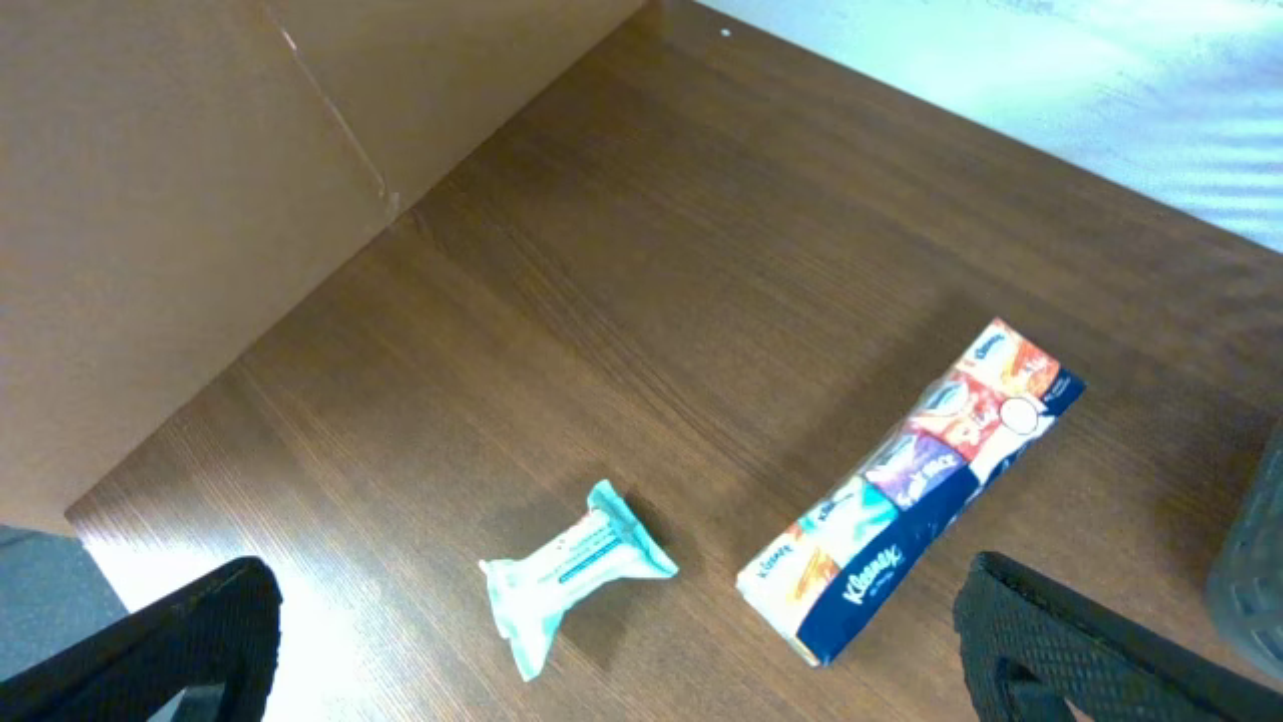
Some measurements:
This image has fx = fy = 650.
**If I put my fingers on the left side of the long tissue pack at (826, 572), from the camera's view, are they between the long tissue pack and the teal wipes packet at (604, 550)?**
yes

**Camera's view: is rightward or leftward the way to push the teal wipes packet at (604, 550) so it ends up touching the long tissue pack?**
rightward

